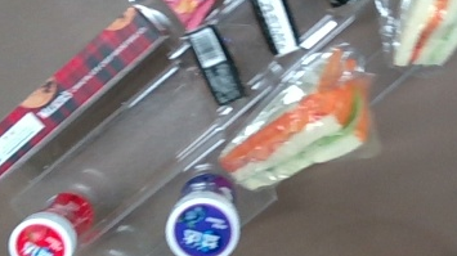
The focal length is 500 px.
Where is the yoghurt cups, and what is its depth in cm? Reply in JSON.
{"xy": [204, 220], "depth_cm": 37.7}
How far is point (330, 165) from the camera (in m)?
0.61
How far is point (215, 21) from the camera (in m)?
0.57
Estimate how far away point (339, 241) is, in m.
0.63
